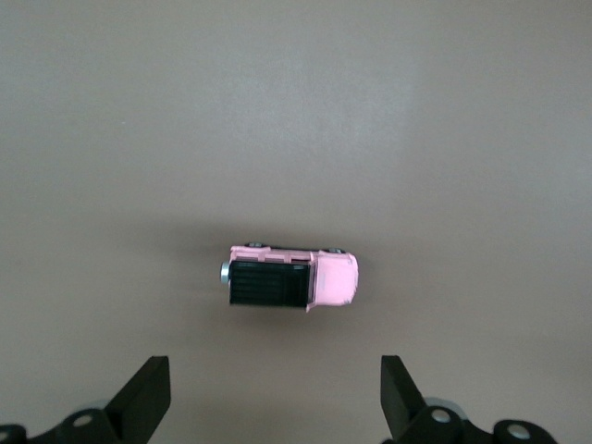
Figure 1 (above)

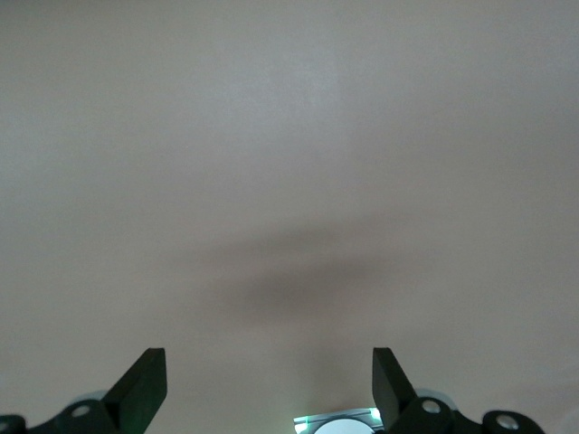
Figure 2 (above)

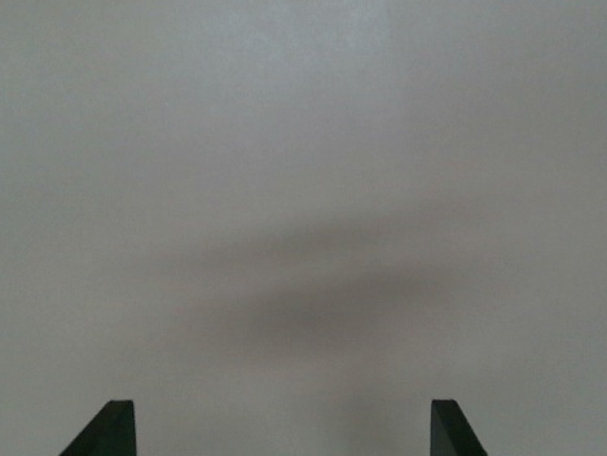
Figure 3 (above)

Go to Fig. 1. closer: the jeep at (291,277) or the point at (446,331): The jeep at (291,277).
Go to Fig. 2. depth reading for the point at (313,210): 0.618 meters.
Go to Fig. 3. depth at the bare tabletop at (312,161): 0.601 meters.
